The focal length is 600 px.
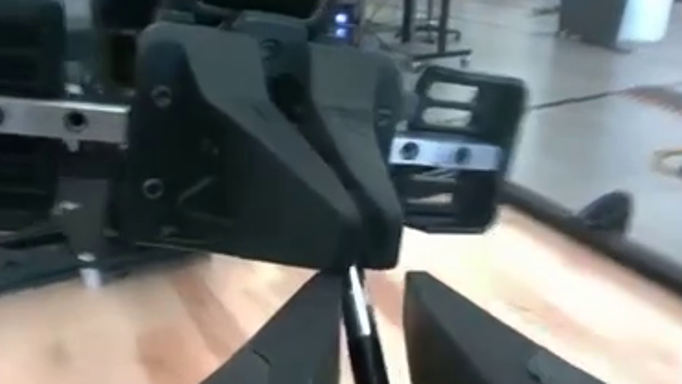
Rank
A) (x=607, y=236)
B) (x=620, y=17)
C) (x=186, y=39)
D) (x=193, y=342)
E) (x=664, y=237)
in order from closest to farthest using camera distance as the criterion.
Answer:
(x=186, y=39) → (x=193, y=342) → (x=607, y=236) → (x=664, y=237) → (x=620, y=17)

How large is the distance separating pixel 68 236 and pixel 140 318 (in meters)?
0.11

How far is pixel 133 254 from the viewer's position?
48.6cm

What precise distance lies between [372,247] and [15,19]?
0.353ft

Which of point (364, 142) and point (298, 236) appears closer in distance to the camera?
point (298, 236)

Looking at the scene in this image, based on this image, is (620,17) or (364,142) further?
(620,17)

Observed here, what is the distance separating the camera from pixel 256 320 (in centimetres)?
44.0

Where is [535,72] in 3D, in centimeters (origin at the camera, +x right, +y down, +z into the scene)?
(144.2, -88.8, 450.2)

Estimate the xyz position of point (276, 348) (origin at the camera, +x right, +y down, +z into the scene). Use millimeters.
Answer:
(-8, 19, 74)

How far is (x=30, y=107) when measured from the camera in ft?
0.49

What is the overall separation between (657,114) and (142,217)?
4202 mm

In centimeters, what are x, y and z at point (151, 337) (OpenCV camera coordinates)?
(-13.4, 10.3, 41.7)

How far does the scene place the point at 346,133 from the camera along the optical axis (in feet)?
0.49

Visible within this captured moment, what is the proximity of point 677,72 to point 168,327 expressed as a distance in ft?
16.51

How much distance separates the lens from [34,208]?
0.16 meters

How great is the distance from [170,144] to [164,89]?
13 mm

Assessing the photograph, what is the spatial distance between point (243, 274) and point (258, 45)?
36.1 centimetres

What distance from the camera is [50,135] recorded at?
6.01 inches

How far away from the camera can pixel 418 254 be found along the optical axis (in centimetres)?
53.7

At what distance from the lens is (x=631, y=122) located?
3673mm

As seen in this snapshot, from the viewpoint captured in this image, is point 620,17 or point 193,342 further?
point 620,17

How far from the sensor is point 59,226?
51.3 cm

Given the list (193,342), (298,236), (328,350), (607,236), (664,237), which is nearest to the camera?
(328,350)
